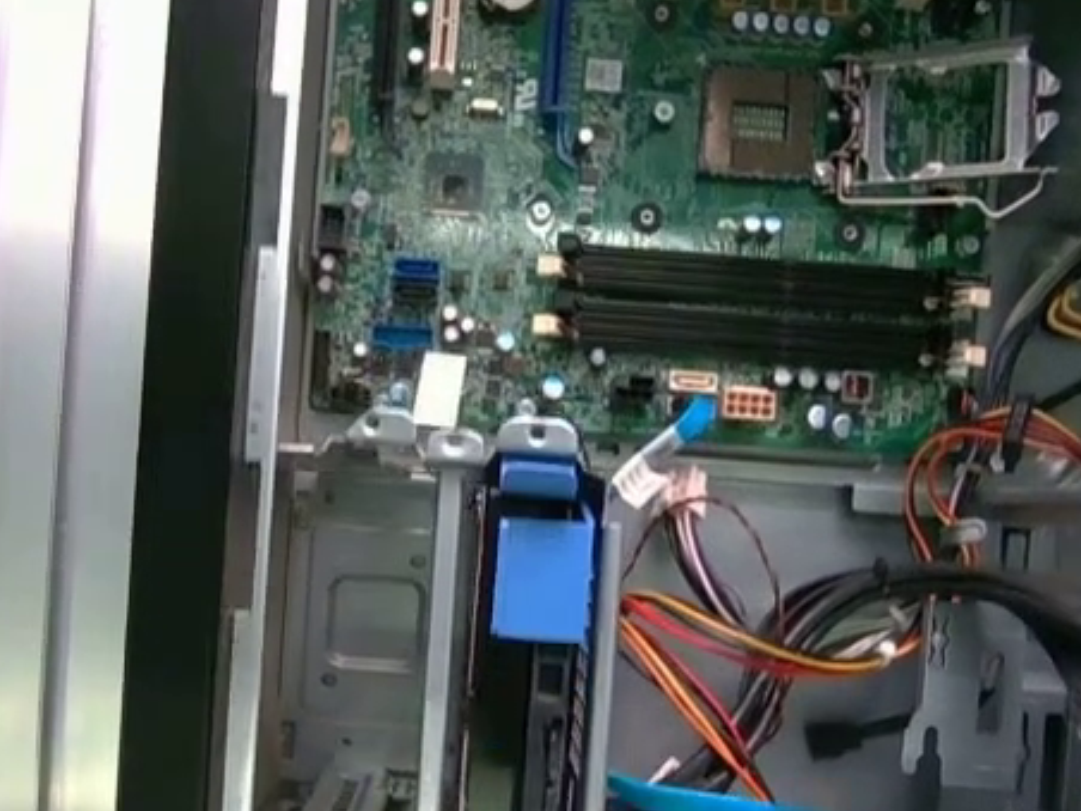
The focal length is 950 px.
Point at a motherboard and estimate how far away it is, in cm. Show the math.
Pixel: (589, 221)
Endpoints: (323, 170), (940, 198)
Size in the image = √((940 - 323)² + (198 - 170)²) = 618 px
Real size ≈ 22.2 cm
Depth = focal length × real size / size in the image = 950 × 22.2 / 618 = 34.1 cm
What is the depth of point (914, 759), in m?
0.31
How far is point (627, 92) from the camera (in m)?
0.34
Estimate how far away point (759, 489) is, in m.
0.36
